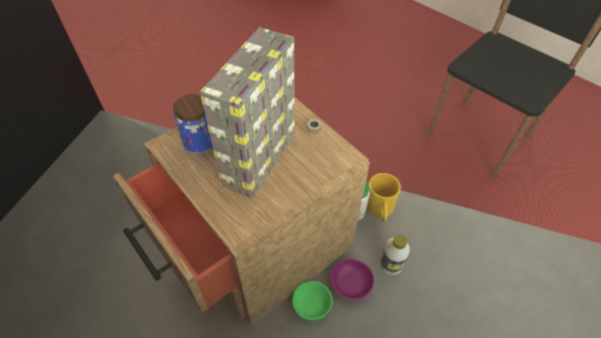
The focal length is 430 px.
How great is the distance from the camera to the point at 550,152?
2.21 m

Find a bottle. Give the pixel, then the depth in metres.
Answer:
(395,254), 0.924 metres

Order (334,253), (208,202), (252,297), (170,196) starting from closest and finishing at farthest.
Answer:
1. (208,202)
2. (252,297)
3. (170,196)
4. (334,253)

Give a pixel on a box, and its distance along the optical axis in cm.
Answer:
(251, 110), 60.3 cm

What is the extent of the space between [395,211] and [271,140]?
504 mm

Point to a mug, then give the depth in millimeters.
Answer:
(384, 189), 1115 millimeters

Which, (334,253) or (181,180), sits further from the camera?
(334,253)

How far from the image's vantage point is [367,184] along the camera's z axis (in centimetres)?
101.3

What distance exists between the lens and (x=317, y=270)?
3.194 feet

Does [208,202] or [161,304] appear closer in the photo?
[208,202]

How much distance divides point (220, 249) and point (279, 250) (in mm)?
142

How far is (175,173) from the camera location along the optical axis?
76.2cm

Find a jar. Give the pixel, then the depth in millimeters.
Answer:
[192, 123], 729 millimeters

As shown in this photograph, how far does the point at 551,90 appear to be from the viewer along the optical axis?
1.82 m

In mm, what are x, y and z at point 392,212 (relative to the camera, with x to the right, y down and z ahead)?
(237, 112, 1096)

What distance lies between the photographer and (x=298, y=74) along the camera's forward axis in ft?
8.46

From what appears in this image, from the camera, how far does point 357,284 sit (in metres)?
0.97

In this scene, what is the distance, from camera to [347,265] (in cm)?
99.0

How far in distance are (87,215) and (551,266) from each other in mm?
1137

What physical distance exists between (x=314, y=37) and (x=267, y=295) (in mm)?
2248

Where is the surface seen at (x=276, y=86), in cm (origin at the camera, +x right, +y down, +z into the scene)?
(-3.6, -12.7, 65.7)
